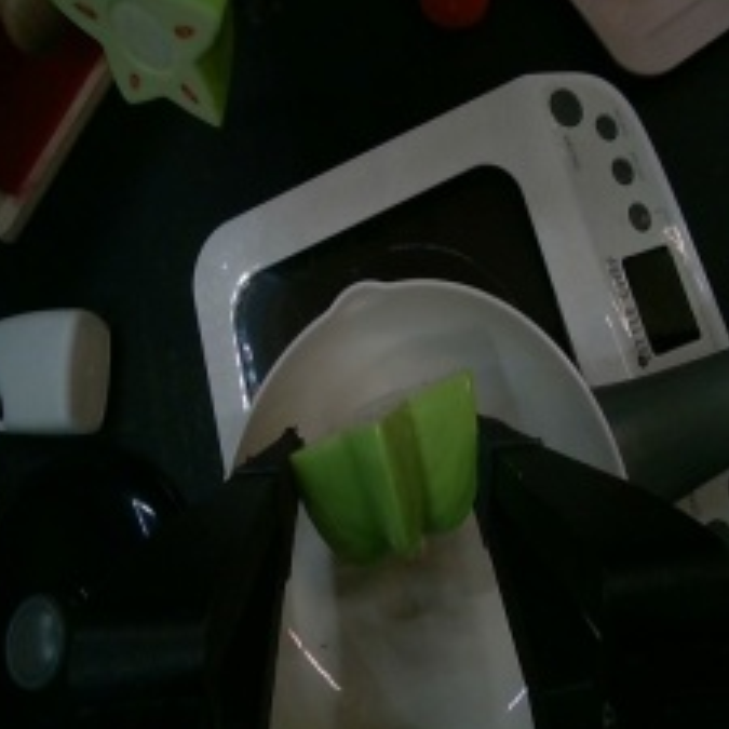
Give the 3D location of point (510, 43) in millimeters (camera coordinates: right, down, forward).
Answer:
(62, -102, 213)

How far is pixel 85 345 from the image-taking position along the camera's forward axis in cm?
20.9

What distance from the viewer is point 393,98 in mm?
219

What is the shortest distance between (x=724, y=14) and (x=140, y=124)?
0.252m

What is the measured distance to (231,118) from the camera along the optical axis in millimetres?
231

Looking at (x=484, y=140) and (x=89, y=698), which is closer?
(x=89, y=698)

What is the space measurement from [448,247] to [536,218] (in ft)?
0.103

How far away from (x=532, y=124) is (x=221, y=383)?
132 millimetres

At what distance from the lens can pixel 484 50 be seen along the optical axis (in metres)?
0.215

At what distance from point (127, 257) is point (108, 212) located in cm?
2.1

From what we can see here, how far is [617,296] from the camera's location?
172mm

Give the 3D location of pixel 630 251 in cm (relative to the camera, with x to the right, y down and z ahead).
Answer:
(9.3, -3.0, 17.5)

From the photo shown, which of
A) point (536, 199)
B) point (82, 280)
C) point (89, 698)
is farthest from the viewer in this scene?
point (82, 280)

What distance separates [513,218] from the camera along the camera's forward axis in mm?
182

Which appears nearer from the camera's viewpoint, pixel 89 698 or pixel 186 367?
pixel 89 698

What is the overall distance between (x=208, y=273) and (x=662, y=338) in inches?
6.39

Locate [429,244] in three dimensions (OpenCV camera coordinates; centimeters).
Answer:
(2.4, -3.3, 18.7)

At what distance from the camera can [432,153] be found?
0.184 m

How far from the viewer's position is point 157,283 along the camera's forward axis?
0.743 ft

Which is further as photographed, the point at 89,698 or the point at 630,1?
the point at 630,1

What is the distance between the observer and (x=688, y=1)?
0.203 m

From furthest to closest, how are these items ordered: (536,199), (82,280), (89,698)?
(82,280) → (536,199) → (89,698)

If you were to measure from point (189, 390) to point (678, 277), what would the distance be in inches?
7.53
